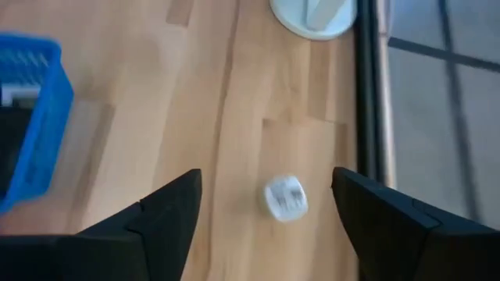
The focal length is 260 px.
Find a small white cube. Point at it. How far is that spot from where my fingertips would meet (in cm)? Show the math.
Where the fingertips would meet: at (273, 181), depth ≈ 10.9 cm
Small white cube: at (285, 197), depth ≈ 19.4 cm
Ahead = object depth - fingertip depth = 19.4 - 10.9 = 8.5 cm
Right of the fingertips ≈ 1.7 cm
Down from the fingertips ≈ 2.7 cm
Distance = sqrt(ahead^2 + right^2 + down^2) = sqrt(8.5^2 + 1.7^2 + 2.7^2) = 9.1 cm
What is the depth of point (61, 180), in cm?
20.2
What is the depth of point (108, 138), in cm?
21.7
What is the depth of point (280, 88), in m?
0.258
